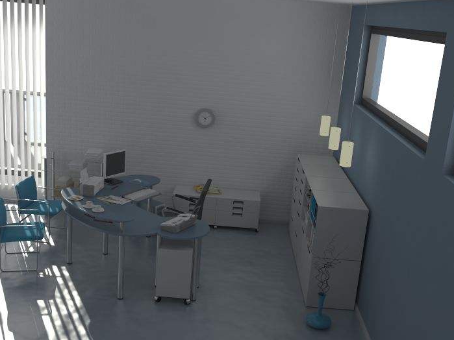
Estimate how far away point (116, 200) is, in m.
6.734
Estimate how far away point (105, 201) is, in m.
6.725
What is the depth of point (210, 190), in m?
8.243
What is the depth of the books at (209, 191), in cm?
826.4
